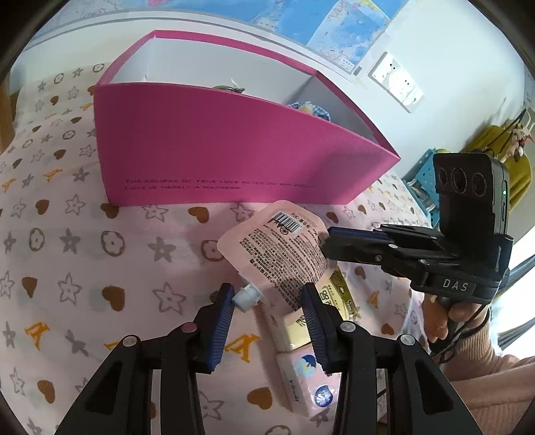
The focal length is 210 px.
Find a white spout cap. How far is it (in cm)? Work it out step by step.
Pixel: (246, 298)
Edge pixels: (241, 287), (253, 307)
Apparent span = sqrt((253 - 241)**2 + (307 - 287)**2) = 23 px
Actual span ~ 1.3 cm
Distance = focal length * actual span / apparent span = 210 * 1.3 / 23 = 11.9 cm
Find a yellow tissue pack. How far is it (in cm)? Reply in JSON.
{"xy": [338, 294], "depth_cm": 15.4}
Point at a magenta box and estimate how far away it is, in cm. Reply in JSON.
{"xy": [234, 157], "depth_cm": 13.8}
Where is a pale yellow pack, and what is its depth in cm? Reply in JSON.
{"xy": [291, 330], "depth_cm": 12.5}
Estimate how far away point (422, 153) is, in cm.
65.8
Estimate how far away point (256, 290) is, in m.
0.115
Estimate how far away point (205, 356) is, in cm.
6.5
